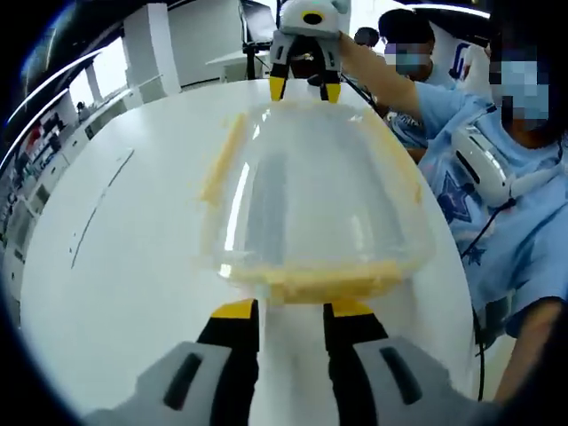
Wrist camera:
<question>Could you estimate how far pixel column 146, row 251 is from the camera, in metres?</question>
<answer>0.199</answer>
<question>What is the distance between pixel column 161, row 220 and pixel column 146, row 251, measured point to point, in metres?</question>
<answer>0.053</answer>
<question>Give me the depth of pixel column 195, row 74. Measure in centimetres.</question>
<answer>312.1</answer>
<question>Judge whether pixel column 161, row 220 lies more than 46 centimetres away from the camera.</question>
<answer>No</answer>
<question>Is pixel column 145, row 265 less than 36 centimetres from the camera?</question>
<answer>Yes</answer>
